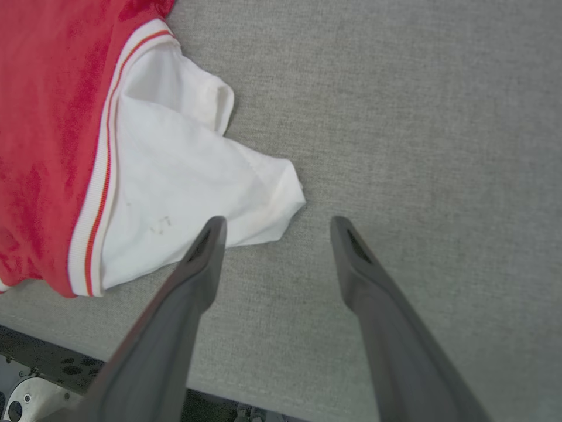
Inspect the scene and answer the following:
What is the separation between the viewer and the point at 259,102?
0.152m

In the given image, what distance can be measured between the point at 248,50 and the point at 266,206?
8.9 cm

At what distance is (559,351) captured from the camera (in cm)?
13.1

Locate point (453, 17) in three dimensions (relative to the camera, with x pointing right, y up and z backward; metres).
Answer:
(0.093, 0.104, -0.150)

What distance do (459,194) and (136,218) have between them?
15.8cm

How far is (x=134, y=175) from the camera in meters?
0.137

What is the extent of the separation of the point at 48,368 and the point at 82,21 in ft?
0.646

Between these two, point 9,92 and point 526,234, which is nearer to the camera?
point 526,234

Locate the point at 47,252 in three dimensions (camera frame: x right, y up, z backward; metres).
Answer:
(-0.124, -0.022, -0.146)

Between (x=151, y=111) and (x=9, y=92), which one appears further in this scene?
(x=9, y=92)

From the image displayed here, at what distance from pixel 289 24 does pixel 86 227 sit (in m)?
0.152

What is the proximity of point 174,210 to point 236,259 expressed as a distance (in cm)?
4.0

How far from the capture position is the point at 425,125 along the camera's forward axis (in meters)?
0.144

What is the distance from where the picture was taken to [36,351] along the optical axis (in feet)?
0.523

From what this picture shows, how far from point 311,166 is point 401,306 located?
91 mm

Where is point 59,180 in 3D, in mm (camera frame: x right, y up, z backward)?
(-118, 16, -147)

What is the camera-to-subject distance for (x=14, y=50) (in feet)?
0.539

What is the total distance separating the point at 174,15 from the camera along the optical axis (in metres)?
0.161

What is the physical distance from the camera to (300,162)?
0.486ft

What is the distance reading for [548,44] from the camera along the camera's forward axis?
0.145 meters
